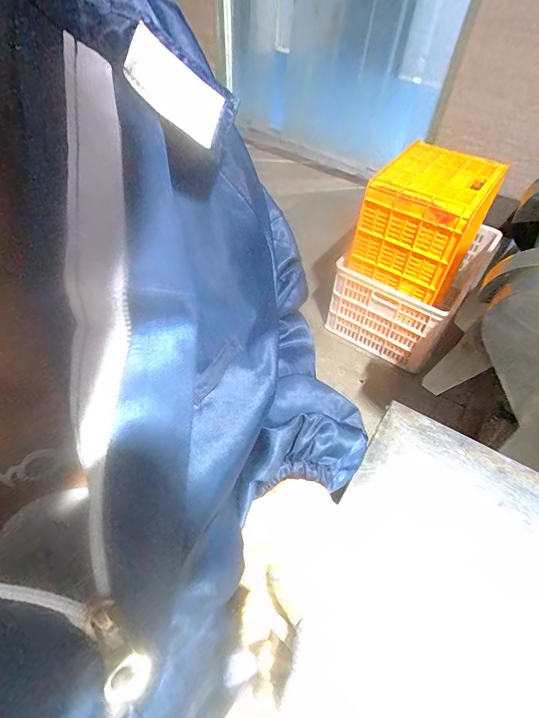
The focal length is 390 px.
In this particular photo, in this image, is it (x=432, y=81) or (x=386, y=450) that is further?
(x=432, y=81)

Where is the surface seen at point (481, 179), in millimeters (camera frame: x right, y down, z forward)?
(679, -575, 1250)

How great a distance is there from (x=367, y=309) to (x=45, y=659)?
1375 millimetres

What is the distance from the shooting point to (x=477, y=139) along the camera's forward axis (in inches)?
76.85

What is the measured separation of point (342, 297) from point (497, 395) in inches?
23.30

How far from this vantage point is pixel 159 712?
224mm

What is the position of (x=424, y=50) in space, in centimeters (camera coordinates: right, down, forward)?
(81.7, -163.0, 206.1)

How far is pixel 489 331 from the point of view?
0.723 m

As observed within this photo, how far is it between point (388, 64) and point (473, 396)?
1.936 metres

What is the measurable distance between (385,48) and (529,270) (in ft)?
6.955

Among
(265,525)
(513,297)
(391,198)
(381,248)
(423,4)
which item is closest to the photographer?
(265,525)

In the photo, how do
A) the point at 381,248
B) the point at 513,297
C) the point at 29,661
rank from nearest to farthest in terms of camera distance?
the point at 29,661 → the point at 513,297 → the point at 381,248

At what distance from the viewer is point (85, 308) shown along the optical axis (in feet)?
0.372

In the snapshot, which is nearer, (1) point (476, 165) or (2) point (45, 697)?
(2) point (45, 697)

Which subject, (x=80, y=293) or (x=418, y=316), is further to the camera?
(x=418, y=316)

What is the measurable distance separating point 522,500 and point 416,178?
3.393 ft

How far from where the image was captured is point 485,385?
3.941ft

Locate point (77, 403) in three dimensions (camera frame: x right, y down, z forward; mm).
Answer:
(-57, 13, 116)

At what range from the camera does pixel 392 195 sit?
3.722 feet

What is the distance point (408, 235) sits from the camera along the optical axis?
1.169 meters

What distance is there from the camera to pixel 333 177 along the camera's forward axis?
263.3cm

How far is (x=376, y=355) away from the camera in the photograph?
1.517 meters

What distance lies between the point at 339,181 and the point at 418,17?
88.2 cm
